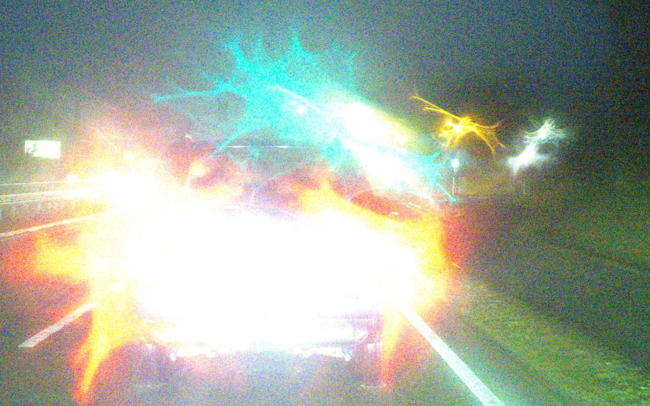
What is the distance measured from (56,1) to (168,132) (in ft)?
6.52

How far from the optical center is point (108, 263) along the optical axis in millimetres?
8935

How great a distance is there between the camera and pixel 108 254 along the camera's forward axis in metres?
8.99

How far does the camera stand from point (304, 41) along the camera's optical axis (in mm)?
8759

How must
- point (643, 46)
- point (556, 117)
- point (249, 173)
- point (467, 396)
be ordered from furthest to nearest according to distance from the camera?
point (556, 117)
point (643, 46)
point (467, 396)
point (249, 173)

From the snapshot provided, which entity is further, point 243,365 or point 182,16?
point 243,365

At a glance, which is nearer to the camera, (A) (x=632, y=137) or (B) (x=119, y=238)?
(B) (x=119, y=238)

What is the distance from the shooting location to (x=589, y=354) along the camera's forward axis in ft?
36.3

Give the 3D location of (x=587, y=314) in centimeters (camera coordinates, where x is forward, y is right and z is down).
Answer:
(1471, 263, 111)

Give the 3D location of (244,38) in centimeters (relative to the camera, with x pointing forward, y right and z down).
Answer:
(822, -45, -92)

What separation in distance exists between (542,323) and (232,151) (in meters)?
5.24

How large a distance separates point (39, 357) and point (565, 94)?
69860 millimetres

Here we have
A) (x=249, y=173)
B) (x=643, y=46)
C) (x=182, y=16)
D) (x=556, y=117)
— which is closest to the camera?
(x=182, y=16)

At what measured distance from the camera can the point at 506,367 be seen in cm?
1123

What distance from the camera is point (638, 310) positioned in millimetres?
14754

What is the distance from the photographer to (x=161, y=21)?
26.3ft

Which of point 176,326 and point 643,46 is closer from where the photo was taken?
point 176,326

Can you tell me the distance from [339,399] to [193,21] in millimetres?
2644

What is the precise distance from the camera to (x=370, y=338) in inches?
357

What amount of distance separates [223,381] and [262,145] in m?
1.48

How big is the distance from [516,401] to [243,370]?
1921 mm

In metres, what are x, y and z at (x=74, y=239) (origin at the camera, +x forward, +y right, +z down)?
(9.07, -1.56, 0.23)

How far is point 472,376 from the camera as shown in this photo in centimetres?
1097
